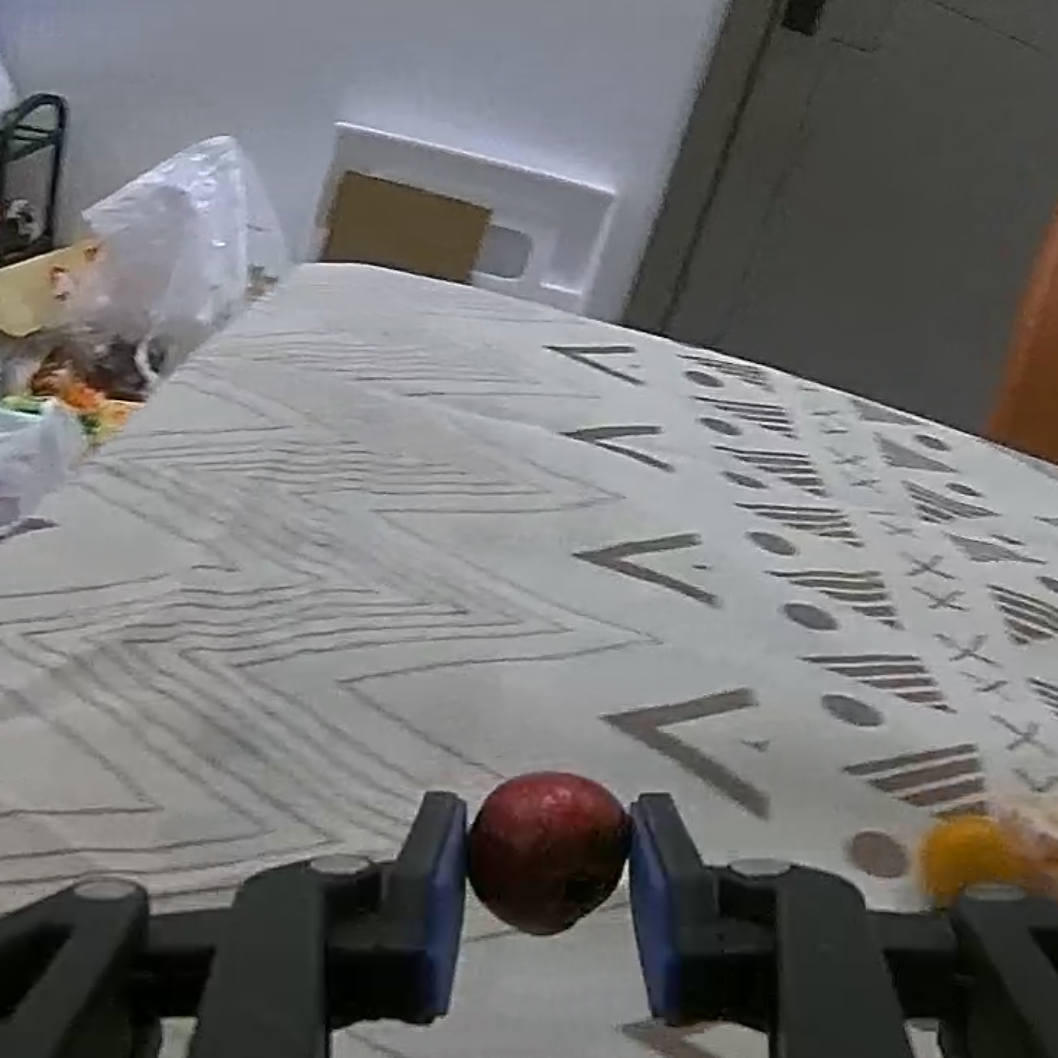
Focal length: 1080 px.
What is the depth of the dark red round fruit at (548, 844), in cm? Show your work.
True span ≈ 2.2 cm
Endpoints: (509, 925), (582, 778)
Span in pixels = sqrt((582 - 509)^2 + (925 - 778)^2) = 164 px
Distance from the camera = focal length * true span / span in pixels = 1080 * 2.2 / 164 = 14.5 cm
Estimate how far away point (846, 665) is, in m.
0.32
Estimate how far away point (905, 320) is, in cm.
171.8
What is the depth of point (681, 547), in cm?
34.8
